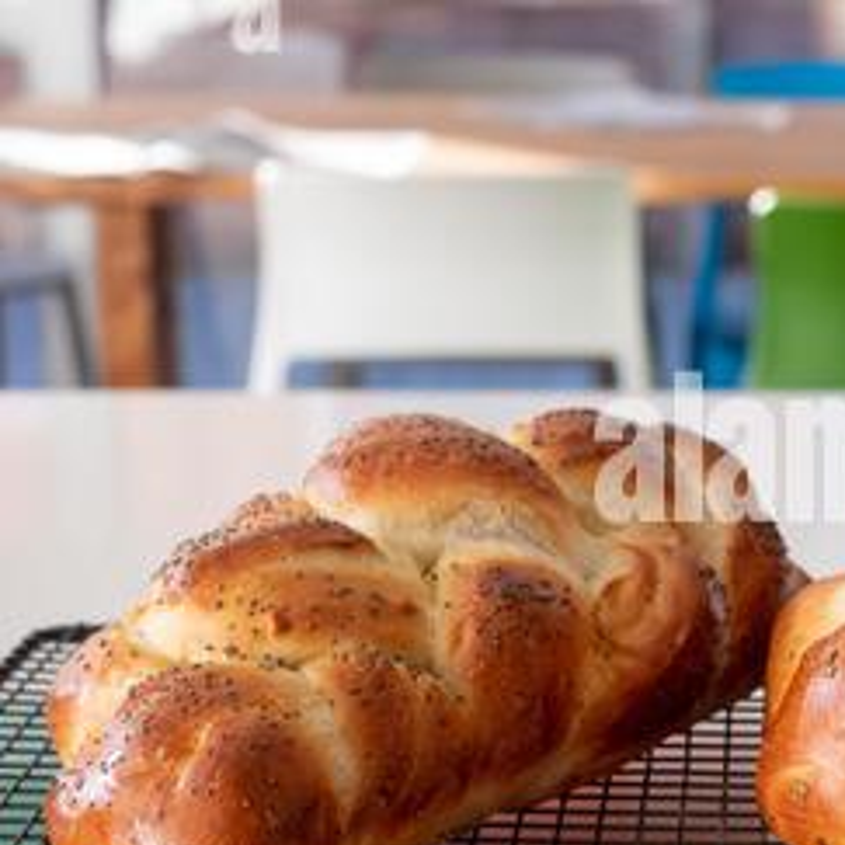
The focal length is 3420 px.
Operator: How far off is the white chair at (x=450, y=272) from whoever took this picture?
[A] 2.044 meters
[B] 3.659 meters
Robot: [B] 3.659 meters
